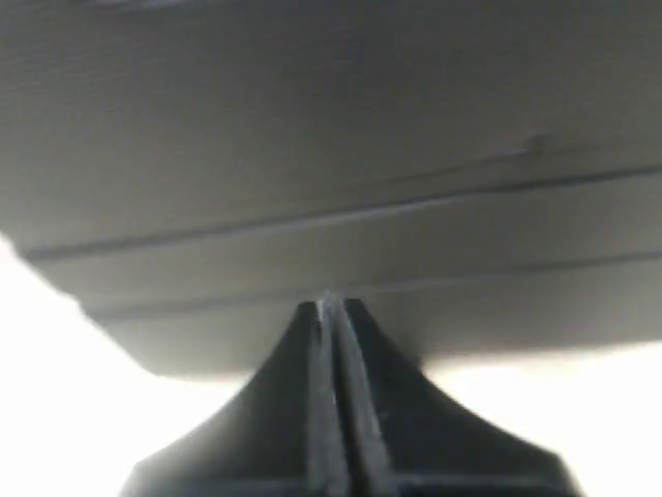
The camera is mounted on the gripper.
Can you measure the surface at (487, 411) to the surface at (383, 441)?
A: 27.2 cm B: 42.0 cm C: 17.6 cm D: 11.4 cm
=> C
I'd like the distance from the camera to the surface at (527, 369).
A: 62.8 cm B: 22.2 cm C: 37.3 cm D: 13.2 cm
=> B
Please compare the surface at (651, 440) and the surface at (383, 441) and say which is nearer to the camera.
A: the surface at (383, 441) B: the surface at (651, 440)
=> A
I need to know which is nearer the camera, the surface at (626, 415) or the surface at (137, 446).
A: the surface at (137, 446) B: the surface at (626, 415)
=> B
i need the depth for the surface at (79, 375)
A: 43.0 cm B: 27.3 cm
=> B
